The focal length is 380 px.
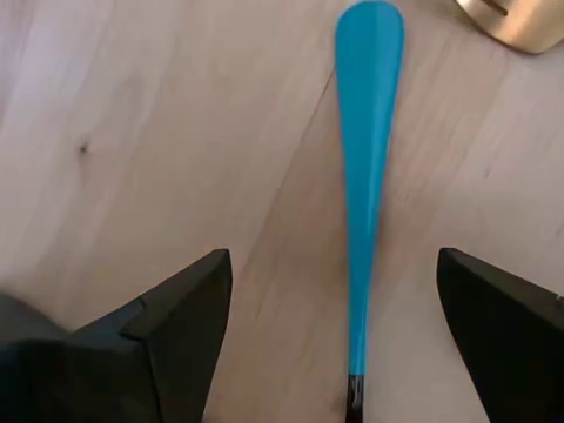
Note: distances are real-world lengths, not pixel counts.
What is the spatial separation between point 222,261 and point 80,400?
0.058 m

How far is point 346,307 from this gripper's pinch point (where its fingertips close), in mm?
21

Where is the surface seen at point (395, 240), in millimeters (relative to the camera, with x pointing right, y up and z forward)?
(36, -9, 119)

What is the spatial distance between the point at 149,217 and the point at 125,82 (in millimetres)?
45

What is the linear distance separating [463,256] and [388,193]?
2.9 centimetres

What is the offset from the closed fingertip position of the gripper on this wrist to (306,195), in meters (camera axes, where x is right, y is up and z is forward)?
(-0.007, 0.023, 0.014)

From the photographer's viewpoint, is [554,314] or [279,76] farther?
[279,76]

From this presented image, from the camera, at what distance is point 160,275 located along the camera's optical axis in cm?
13.4

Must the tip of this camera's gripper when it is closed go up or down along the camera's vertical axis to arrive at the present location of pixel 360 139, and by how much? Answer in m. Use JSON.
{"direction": "up", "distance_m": 0.040}

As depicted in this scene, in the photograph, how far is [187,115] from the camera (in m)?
0.125

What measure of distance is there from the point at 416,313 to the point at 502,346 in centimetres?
4.4

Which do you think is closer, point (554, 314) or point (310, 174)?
point (554, 314)

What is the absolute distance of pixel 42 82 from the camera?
0.132 m

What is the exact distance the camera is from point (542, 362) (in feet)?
0.219

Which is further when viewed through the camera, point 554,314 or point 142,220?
point 142,220

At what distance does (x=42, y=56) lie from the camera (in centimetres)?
13.1

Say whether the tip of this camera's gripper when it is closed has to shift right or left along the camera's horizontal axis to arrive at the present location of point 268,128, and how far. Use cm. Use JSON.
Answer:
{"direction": "left", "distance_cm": 1.9}

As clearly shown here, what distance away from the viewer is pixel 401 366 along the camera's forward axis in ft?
0.407

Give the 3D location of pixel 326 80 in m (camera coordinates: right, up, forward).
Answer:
(0.014, 0.040, 0.117)

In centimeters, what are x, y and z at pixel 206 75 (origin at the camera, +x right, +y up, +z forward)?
(-2.4, 4.3, 12.3)

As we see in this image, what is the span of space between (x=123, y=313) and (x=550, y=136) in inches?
4.74

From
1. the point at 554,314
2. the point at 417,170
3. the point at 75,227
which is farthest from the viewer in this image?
the point at 75,227

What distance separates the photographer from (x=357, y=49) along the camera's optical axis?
0.372ft

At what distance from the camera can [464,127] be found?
0.367 ft

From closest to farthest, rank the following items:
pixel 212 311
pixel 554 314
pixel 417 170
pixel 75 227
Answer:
pixel 554 314
pixel 212 311
pixel 417 170
pixel 75 227

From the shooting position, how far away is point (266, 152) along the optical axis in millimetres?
123

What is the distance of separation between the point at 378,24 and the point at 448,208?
5.8 centimetres
